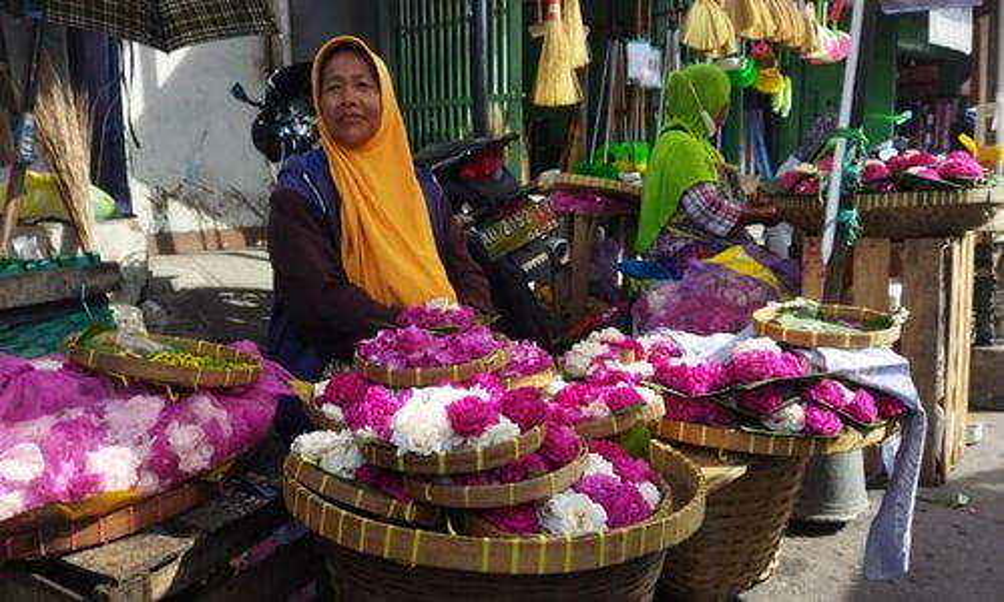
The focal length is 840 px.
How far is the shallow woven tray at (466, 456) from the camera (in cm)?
130.7
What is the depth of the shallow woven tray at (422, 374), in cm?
173.5
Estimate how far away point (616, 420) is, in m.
1.744
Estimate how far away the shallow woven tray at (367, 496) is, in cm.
136.2
